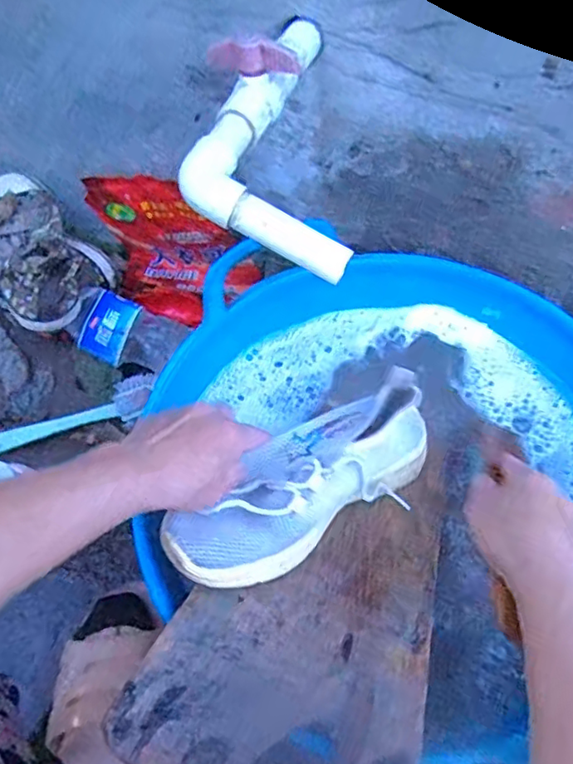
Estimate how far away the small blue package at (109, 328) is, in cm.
64.8
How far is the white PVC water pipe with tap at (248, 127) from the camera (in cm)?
40.6
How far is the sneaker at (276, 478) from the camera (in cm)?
42.1
